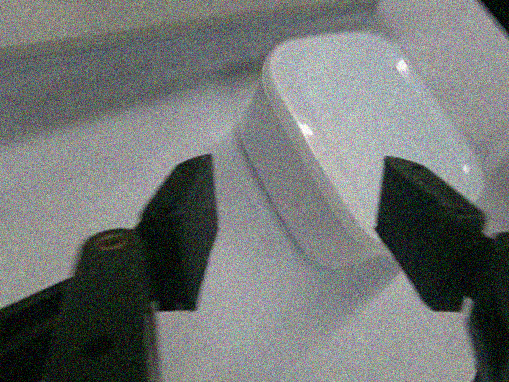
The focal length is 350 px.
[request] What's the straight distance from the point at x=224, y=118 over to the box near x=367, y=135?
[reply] ~0.096 m.
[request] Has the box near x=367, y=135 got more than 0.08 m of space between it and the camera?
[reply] Yes.
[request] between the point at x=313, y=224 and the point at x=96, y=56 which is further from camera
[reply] The point at x=96, y=56.
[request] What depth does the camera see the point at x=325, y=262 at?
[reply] ~0.196 m.
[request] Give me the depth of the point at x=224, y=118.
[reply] ~0.228 m.
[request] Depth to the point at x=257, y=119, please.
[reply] ~0.188 m.
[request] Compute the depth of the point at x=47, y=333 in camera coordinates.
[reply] ~0.069 m.
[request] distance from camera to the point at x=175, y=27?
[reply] ~0.230 m.
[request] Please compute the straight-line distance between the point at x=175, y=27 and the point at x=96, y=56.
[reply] ~0.054 m.
